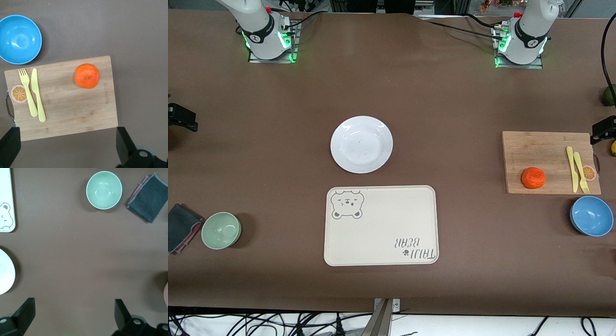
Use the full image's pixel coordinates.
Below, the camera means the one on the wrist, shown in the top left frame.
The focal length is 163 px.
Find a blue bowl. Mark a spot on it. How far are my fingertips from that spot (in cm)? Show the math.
Where the fingertips would meet: at (68, 130), depth ≈ 16.4 cm
Blue bowl: at (17, 39), depth ≈ 48.3 cm
Ahead = object depth − fingertip depth = 48.3 − 16.4 = 31.9 cm
Right of the fingertips ≈ -17.2 cm
Down from the fingertips ≈ -15.1 cm
Total distance = √(ahead² + right² + down²) = √(31.9² + (-17.2)² + (-15.1)²) = 39.3 cm
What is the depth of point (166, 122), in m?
0.553
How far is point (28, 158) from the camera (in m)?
0.551
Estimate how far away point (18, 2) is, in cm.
48.4
